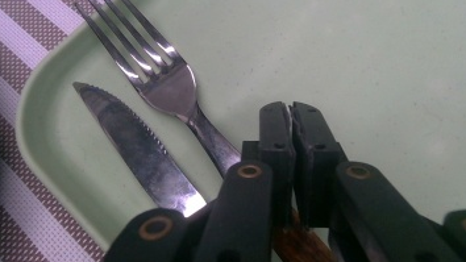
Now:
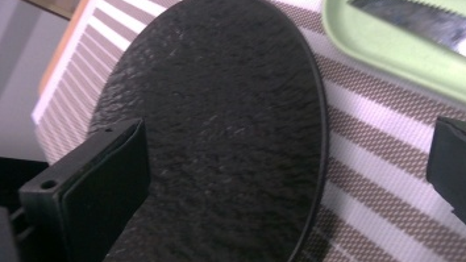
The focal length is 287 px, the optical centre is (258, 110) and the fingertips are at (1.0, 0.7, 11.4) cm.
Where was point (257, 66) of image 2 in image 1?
out of view
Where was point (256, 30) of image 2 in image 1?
out of view
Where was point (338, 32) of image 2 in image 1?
[42, 122]
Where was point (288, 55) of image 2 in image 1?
out of view
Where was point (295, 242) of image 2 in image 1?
out of view
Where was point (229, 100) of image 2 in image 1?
out of view
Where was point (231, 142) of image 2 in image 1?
out of view
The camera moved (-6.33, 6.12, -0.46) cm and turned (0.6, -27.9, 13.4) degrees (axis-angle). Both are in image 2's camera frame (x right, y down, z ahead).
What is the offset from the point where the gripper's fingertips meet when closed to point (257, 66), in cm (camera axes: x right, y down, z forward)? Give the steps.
Same point in image 1: out of view, so can't triangulate
Depth ~ 16.7 cm
Right of the camera = (x - centre x) * depth / focal length = (257 - 258) * 16.7 / 287 = -0.1 cm
Down from the camera = (y - centre y) * depth / focal length = (66 - 110) * 16.7 / 287 = -2.6 cm
From the fingertips = (right, down, depth) - fingertips = (-0.1, -2.6, 16.7) - (1.0, 0.7, 11.4) = (-1.1, -3.3, 5.3) cm
Between the fingers? no
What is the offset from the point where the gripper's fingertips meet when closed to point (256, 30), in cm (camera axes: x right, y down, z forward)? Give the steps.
Same point in image 1: out of view, so can't triangulate
Depth ~ 16.8 cm
Right of the camera = (x - centre x) * depth / focal length = (256 - 258) * 16.8 / 287 = -0.1 cm
Down from the camera = (y - centre y) * depth / focal length = (30 - 110) * 16.8 / 287 = -4.7 cm
From the fingertips = (right, down, depth) - fingertips = (-0.1, -4.7, 16.8) - (1.0, 0.7, 11.4) = (-1.1, -5.4, 5.4) cm
Between the fingers? no
